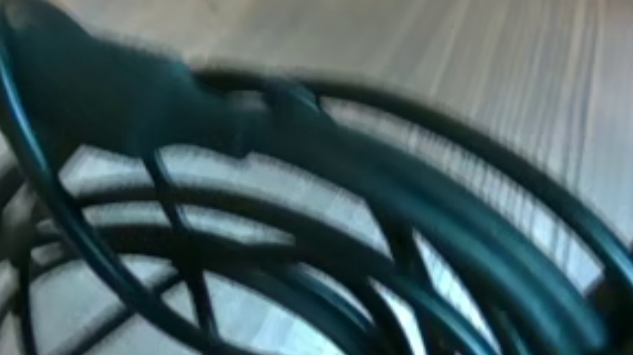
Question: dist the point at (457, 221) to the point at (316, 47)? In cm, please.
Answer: About 33.9 centimetres.

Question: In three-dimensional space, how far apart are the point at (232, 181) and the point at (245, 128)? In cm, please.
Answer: About 24.6 centimetres.

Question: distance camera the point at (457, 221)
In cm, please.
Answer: About 7.0 centimetres.

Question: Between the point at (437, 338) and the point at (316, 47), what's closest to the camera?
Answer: The point at (437, 338).

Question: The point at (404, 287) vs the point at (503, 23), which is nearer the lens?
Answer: The point at (404, 287).

